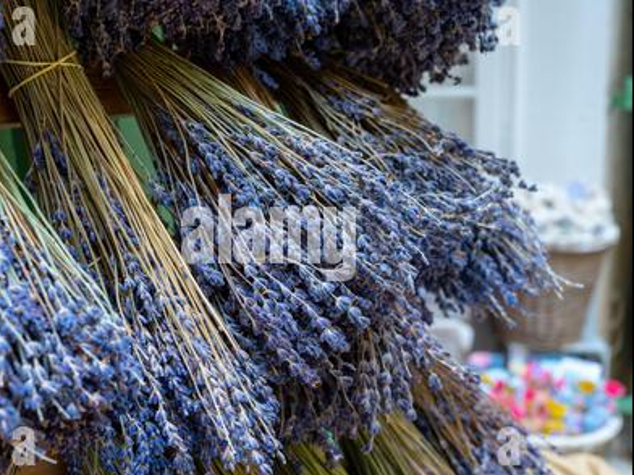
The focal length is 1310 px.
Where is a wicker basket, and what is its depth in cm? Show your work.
Position in the image: (553, 309)
Edges: (524, 343), (605, 249)
Size in pixels = sqrt((605 - 524)^2 + (343 - 249)^2) = 124 px
Real size: about 26.0 cm
Distance = focal length * real size / size in pixels = 1310 * 26.0 / 124 = 274.7 cm
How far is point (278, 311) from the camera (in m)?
1.13
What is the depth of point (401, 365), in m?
1.20
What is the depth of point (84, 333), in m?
1.02
